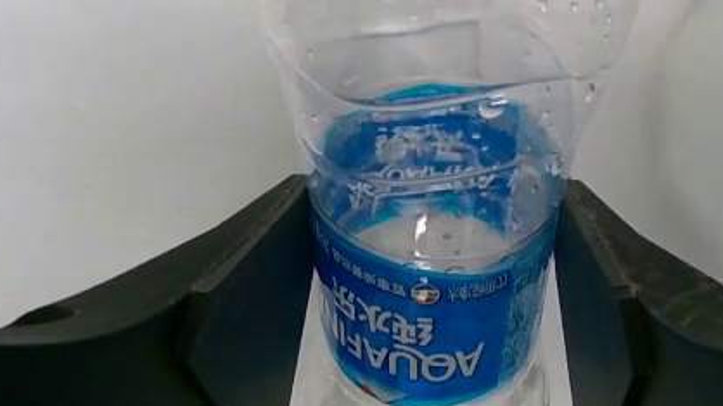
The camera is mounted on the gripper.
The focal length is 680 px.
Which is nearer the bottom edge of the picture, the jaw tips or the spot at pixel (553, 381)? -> the spot at pixel (553, 381)
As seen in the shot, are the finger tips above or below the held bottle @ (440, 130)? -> below
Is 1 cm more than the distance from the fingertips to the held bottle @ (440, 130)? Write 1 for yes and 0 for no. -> 0
